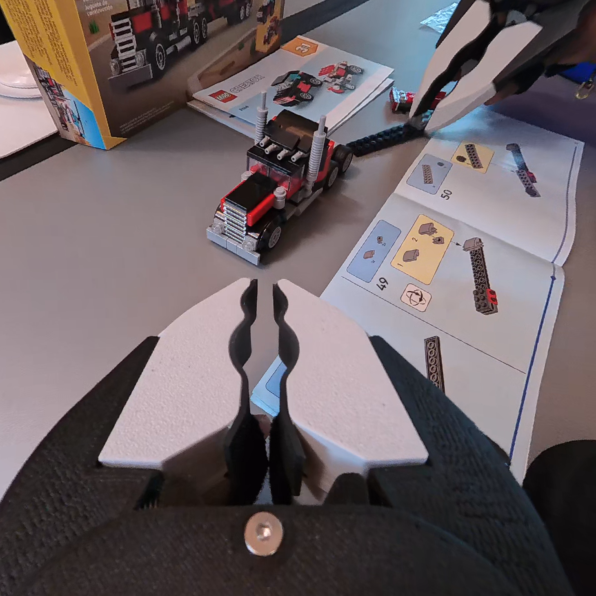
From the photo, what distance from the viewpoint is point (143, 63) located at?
9.66 inches

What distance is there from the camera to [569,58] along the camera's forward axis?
30.2 centimetres

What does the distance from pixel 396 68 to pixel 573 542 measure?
1.489ft

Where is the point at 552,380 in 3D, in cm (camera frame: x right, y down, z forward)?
(13.8, 4.6, 19.4)

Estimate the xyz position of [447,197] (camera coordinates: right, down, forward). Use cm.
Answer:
(11.6, -7.8, 27.6)

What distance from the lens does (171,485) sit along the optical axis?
0.056 meters

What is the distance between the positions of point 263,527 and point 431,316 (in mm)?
180

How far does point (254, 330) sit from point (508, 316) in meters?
0.156

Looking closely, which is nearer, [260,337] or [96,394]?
[96,394]

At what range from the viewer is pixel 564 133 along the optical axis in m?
0.365

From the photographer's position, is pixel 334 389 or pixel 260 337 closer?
pixel 334 389

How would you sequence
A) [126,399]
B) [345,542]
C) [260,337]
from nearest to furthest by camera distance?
1. [345,542]
2. [126,399]
3. [260,337]

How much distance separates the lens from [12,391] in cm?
14.3

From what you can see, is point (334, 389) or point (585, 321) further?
point (585, 321)

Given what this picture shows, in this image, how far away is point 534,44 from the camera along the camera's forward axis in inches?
10.50

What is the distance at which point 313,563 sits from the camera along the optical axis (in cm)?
4.5

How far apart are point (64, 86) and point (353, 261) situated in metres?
0.234

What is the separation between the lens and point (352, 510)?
5.2cm

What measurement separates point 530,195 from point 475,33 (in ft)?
0.462

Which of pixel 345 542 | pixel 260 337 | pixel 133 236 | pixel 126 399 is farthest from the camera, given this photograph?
pixel 133 236

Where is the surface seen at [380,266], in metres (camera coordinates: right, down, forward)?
(0.053, -0.020, 0.224)

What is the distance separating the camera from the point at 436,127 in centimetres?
31.3

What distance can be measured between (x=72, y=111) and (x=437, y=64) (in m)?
0.306
